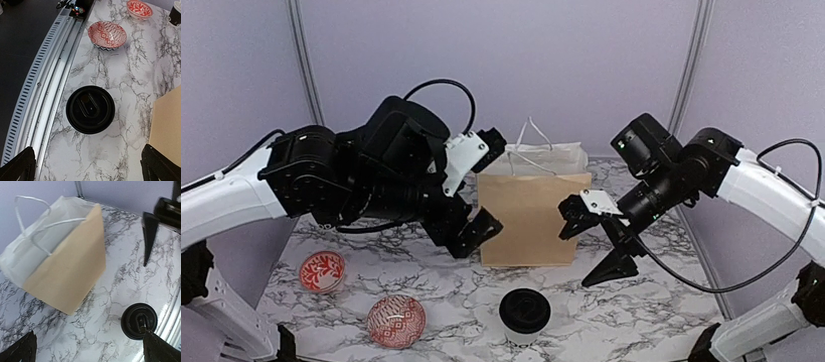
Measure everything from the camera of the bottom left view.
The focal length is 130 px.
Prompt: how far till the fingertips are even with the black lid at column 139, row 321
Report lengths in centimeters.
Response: 12.3

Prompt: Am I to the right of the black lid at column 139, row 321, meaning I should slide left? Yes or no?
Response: no

